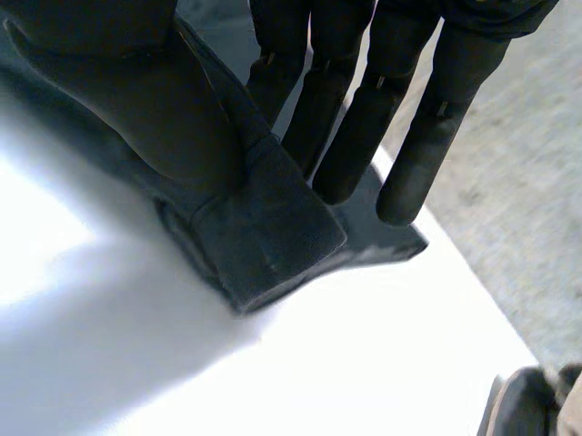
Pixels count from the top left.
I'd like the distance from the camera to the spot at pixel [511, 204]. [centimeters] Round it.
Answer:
around 55 cm
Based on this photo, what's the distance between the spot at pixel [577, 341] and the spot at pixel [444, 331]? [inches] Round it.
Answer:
around 12 in
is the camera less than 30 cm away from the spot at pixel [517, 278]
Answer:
no
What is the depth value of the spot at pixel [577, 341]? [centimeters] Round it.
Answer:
around 52 cm
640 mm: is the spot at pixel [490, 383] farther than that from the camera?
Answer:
no
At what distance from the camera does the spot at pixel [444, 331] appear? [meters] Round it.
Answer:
around 0.38 m
